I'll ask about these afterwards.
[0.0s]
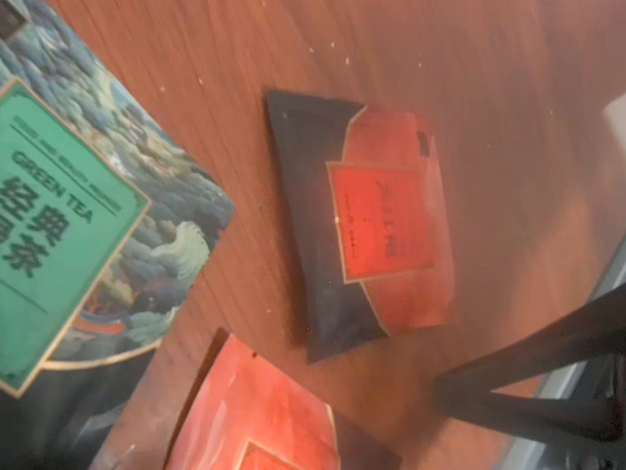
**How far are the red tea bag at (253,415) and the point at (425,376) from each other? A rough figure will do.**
~8 cm.

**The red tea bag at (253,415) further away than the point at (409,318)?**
No.

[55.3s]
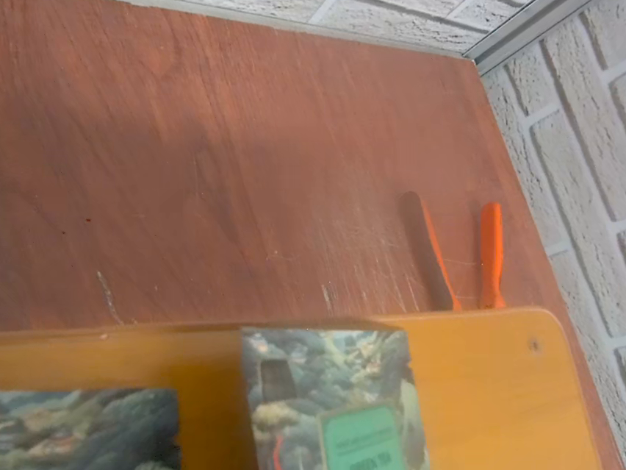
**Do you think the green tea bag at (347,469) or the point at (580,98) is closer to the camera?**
The green tea bag at (347,469).

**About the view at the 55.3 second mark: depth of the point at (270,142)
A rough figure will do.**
~36 cm.

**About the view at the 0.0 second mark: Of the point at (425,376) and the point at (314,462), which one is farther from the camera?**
The point at (425,376).

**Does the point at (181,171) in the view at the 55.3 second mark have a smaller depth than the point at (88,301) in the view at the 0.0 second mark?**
No.

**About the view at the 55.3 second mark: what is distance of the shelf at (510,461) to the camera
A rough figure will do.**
~18 cm.

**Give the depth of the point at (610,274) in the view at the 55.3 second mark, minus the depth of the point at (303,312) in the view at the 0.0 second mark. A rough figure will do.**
43 cm.

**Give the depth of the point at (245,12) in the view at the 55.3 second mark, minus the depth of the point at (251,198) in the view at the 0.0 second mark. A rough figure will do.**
27 cm.

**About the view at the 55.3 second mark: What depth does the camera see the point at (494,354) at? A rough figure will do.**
~19 cm.

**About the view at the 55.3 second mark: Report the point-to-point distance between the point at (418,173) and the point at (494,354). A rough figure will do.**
~29 cm.

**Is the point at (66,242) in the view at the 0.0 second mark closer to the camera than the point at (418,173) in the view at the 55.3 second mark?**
Yes.

